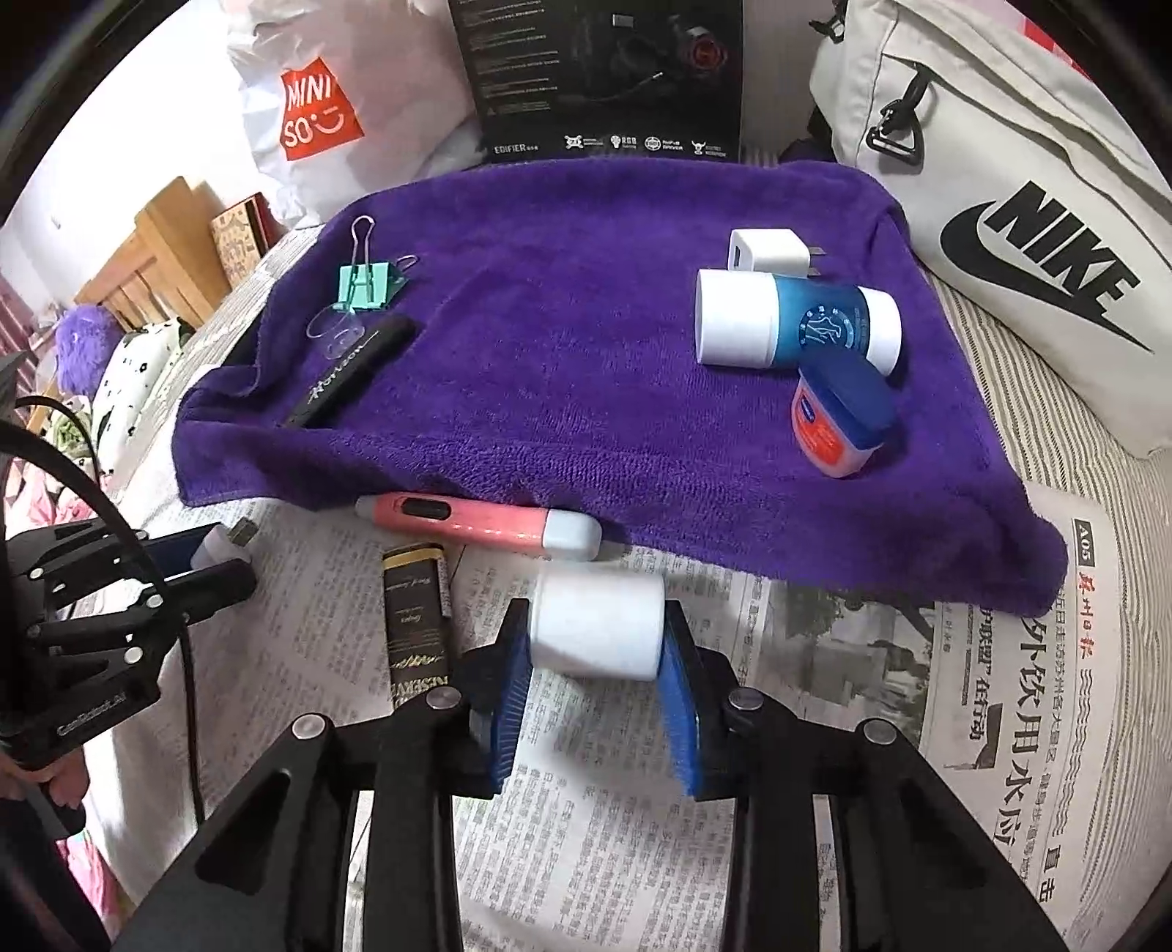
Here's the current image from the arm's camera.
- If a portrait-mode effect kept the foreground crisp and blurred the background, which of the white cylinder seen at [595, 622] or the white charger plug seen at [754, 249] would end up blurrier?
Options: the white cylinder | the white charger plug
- the white charger plug
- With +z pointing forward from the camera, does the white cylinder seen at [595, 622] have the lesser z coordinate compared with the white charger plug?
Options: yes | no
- yes
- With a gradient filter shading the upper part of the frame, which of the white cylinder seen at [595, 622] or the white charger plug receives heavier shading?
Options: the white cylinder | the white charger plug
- the white charger plug
